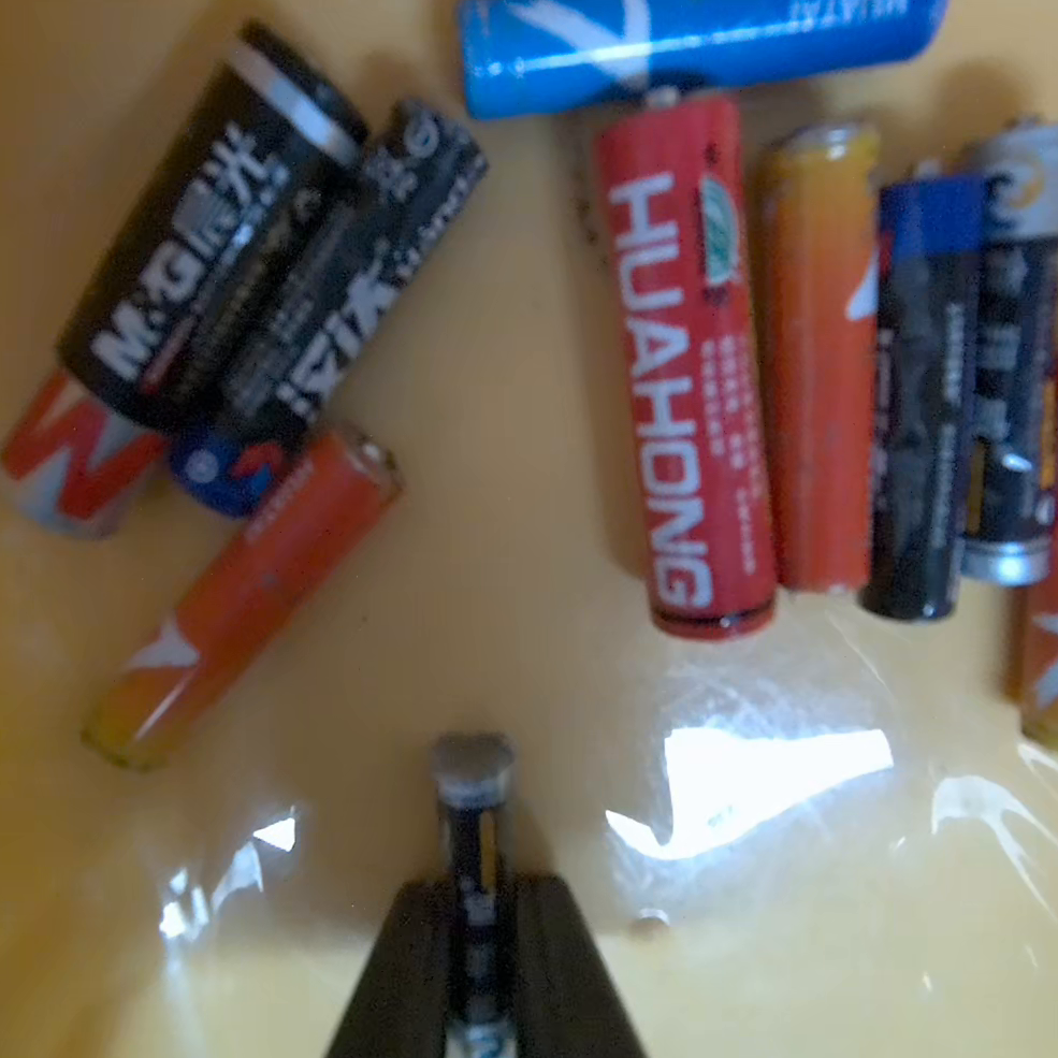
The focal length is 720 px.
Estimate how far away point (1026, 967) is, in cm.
9.5
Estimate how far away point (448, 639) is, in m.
0.084
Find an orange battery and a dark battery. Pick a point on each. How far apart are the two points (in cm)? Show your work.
Orange battery: pixel (338, 490), depth ≈ 7.4 cm
Dark battery: pixel (424, 168), depth ≈ 6.7 cm
Gap in the image plane ≈ 2.9 cm
Depth gap = 7.4 - 6.7 = 0.7 cm
Total distance = √(gap in the image plane² + depth gap²) = √(2.9² + 0.7²) = 3.0 cm
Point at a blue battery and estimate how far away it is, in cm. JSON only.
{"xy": [832, 6], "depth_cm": 6.3}
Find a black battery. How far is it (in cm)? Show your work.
Pixel: (260, 162)
Edges: (112, 408), (317, 71)
Apparent size = √((317 - 112)² + (408 - 71)²) = 394 px
Real size ≈ 3.5 cm
Distance = focal length · real size / apparent size = 720 · 3.5 / 394 = 6.4 cm
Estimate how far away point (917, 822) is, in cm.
9.0
